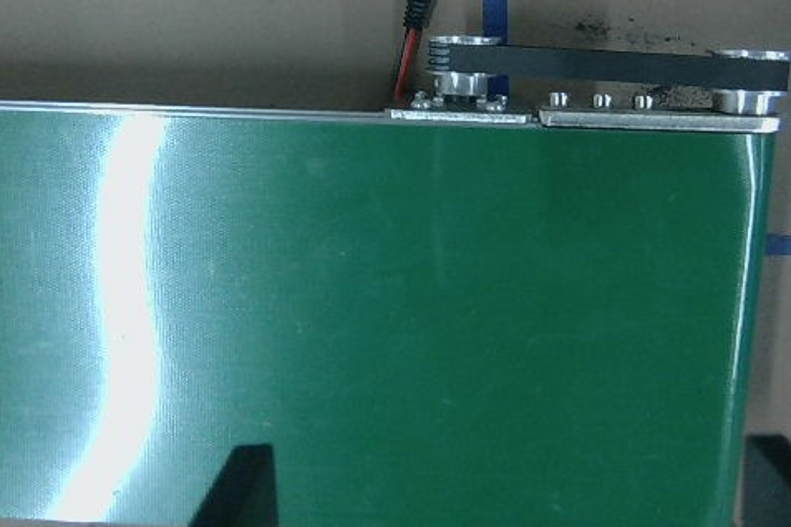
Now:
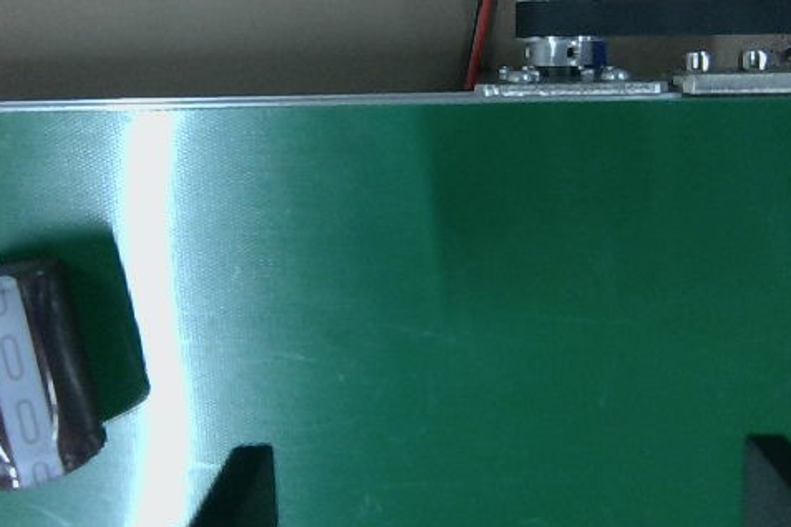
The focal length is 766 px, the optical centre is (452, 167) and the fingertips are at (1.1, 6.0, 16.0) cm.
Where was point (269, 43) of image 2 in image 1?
[235, 60]
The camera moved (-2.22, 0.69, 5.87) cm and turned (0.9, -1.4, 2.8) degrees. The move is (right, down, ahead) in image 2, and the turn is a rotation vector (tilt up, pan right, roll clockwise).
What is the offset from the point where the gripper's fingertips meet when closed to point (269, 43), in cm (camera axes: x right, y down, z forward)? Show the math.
Same point in image 1: (235, 60)
Lens distortion: small
Corrected for the turn = (235, 60) rotated by (-0.9, 1.4, -2.8) degrees = (251, 83)
Disparity in y = 83 − 43 = 40 px
Pixels from centre = 83 − 167 = -84 px
Depth = (focal length × move down − pixels from centre × move ahead) ÷ disparity = (766 × 0.69 − (-84) × 5.87) ÷ 40 = (528.54 − (-493.08)) ÷ 40 = 1021.62 ÷ 40 = 25.5 cm
Right of the camera = (x − centre x) × depth ÷ focal length = (269 − 452) × 25.5 ÷ 766 = -6.1 cm
Down from the camera = (y − centre y) × depth ÷ focal length = (43 − 167) × 25.5 ÷ 766 = -4.1 cm
From the fingertips = (right, down, depth) − fingertips = (-6.1, -4.1, 25.5) − (1.1, 6.0, 16.0) = (-7.2, -10.1, 9.5) cm
Between the fingers? no
